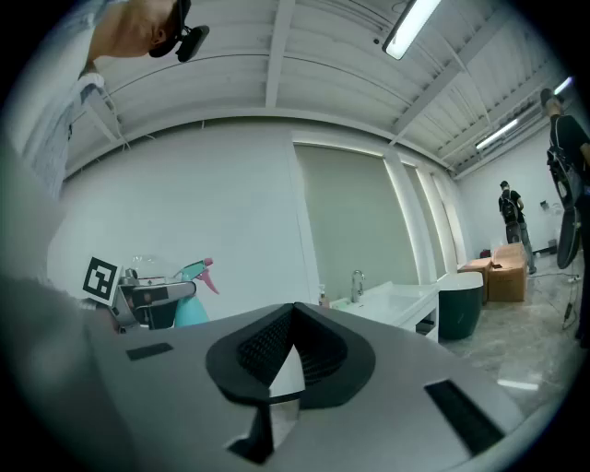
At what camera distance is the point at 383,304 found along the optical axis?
3.218ft

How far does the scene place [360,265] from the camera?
4.402ft

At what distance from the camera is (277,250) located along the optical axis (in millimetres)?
1022

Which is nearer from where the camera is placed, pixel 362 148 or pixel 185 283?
pixel 185 283

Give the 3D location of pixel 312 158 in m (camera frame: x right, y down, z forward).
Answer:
(0.204, -0.940, 1.561)

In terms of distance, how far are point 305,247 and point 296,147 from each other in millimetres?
1267

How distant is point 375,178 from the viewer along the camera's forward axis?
177.2 cm

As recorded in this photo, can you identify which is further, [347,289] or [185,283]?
[347,289]

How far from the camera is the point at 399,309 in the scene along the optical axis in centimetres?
87.6

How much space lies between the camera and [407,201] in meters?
1.695

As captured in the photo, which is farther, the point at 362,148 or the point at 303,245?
the point at 362,148

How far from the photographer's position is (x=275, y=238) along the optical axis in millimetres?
1041

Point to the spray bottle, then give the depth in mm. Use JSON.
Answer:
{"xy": [192, 312], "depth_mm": 195}

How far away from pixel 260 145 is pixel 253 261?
44.78 inches

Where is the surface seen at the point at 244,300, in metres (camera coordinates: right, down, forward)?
(-0.350, 0.449, 0.883)

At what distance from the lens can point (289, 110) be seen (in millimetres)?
1228

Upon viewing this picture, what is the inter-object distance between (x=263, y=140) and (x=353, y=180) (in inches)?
46.10

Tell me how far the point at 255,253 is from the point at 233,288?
287 millimetres
